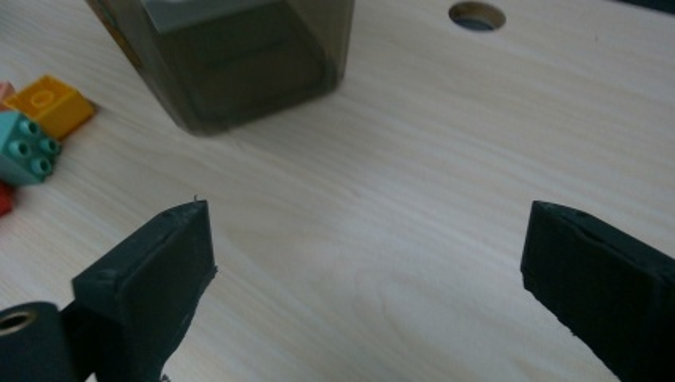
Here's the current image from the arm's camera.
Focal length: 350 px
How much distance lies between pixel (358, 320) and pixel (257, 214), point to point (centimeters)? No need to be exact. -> 8
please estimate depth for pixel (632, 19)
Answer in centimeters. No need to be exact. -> 29
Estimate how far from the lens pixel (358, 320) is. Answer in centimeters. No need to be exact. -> 16
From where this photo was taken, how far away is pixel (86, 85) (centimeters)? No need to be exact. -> 25
